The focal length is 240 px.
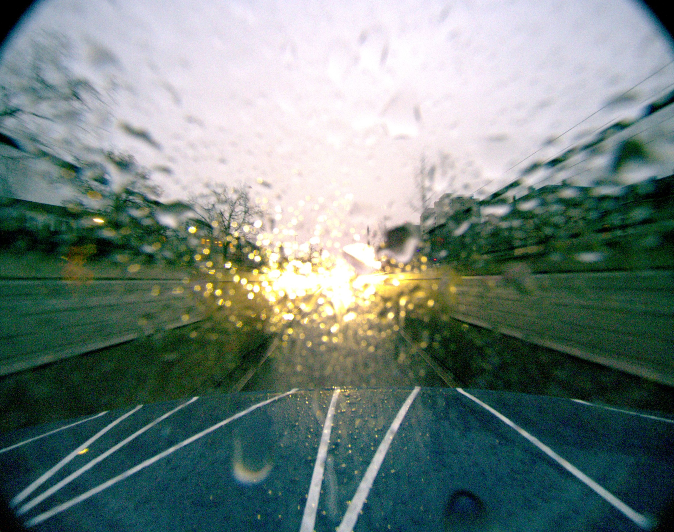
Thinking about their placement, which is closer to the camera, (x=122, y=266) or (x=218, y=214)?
(x=122, y=266)

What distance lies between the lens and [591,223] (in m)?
35.4

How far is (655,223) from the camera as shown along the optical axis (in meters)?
27.9

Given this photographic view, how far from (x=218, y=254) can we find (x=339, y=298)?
8.28 meters

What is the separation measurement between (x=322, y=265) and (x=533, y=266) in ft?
131

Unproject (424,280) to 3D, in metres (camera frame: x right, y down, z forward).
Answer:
(2.18, 0.29, 5.97)

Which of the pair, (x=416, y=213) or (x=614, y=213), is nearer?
(x=416, y=213)

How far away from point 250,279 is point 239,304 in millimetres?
941

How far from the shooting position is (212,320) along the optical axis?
4.97 meters

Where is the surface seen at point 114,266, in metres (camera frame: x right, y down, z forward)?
(-11.12, -0.09, 11.75)

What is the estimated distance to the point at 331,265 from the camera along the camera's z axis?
56024 mm

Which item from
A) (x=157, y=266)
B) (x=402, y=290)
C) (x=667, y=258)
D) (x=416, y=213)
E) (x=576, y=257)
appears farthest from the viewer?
(x=576, y=257)

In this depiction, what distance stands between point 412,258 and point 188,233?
246 inches

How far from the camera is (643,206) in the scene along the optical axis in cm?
2836

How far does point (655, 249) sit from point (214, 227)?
5737cm

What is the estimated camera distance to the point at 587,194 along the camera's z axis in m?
44.9

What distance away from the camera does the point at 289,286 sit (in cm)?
1254

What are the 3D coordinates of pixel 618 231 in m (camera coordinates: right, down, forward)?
(36.49, -4.88, 30.86)

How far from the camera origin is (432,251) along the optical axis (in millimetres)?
6069

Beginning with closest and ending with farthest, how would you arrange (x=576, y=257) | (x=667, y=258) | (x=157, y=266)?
(x=157, y=266) → (x=667, y=258) → (x=576, y=257)

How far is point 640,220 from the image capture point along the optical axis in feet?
93.7

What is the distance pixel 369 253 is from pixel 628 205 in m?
32.5

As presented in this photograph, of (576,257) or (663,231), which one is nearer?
(663,231)
